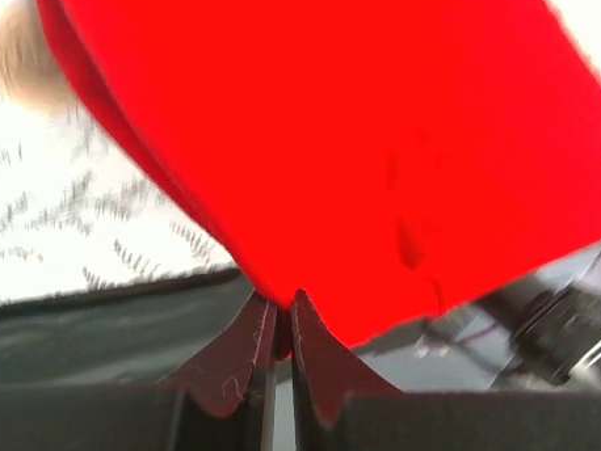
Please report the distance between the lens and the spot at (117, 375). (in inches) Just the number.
12.0
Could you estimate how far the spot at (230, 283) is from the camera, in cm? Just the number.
31.8
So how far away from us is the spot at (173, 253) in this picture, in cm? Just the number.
27.7
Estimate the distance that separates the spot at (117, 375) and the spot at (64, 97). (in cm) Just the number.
17.7
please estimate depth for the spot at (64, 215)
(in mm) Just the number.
228
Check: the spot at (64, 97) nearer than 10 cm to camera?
No
